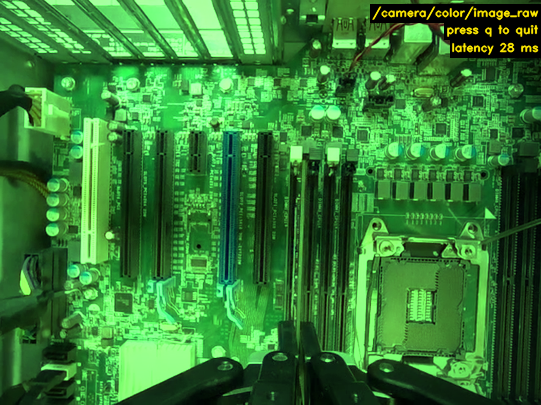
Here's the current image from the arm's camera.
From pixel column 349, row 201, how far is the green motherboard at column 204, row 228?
90mm or so.

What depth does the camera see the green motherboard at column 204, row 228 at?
Around 207mm.

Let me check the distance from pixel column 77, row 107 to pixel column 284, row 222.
That's roughly 149mm.

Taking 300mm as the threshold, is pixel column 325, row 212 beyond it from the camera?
No.

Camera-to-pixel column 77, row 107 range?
Somewhere near 208mm.

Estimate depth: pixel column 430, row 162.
Looks like 198mm.

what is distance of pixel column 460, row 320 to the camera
Around 197mm.

